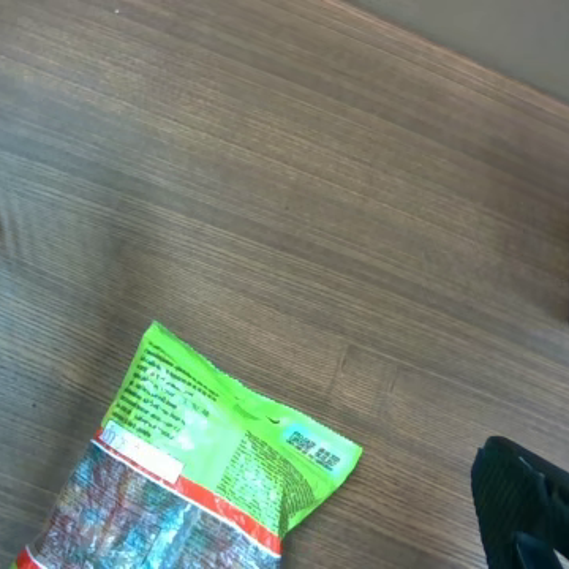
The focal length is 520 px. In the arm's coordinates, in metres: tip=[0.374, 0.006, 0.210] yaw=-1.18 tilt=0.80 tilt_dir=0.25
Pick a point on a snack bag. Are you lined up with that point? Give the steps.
Snack bag: at (211, 467)
Going straight down, the gripper lands at: (165, 464)
Gap right in the picture: about 0.024 m
Gap up in the picture: about -0.001 m
Picture right, in the arm's axes = (cos(yaw), sin(yaw)) = (cos(-1.18), sin(-1.18)) = (0.381, -0.925)
Picture up, in the arm's axes = (-sin(yaw), cos(yaw)) = (0.925, 0.381)
Move = gap right * picture right + gap up * picture up = 0.024 * (0.381, -0.925) + (-0.001) * (0.925, 0.381) = (0.008, -0.023) m
Target = tip + move = (0.374, 0.006) + (0.008, -0.023) = (0.382, -0.017) m
Length of the move = sqrt(0.008^2 + (-0.023)^2) = 0.024 m
Lined up (within 0.02 m)? 0.024 >= 0.02, so no
